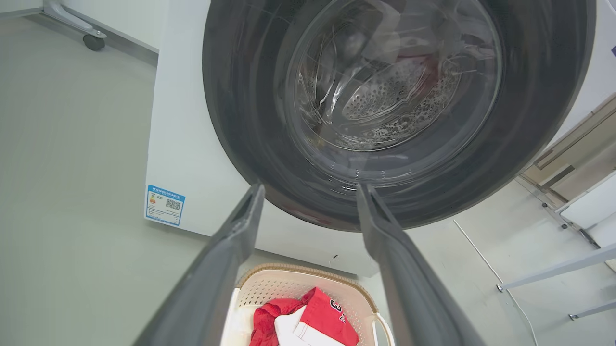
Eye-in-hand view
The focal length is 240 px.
Question: How far does the camera sit from the point at (478, 162)? (Unit: centimetres) Format: JSON
Answer: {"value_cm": 37.6}

Question: How far does the camera sit from the point at (164, 61)? (Unit: centimetres) Format: JSON
Answer: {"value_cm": 28.6}

Question: How far does the camera sit from the point at (107, 318)? (Unit: centimetres) Format: JSON
Answer: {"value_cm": 37.1}

Question: How far does the camera sit from the point at (437, 213)? (Unit: centimetres) Format: JSON
Answer: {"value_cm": 44.0}

Question: How far does the camera sit from the point at (66, 142)? (Unit: centimetres) Format: JSON
Answer: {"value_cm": 52.5}

Question: How far does the camera sit from the point at (57, 266)? (Unit: centimetres) Format: JSON
Answer: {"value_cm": 37.8}

Question: Tell me the distance from the viewpoint to the point at (327, 12). (Unit: centimetres) Format: JSON
Answer: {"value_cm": 26.4}

Question: If you measured straight from the point at (107, 318) to the point at (327, 12) with a ruler, what would you get? (Unit: centimetres) Format: JSON
Answer: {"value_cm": 56.7}

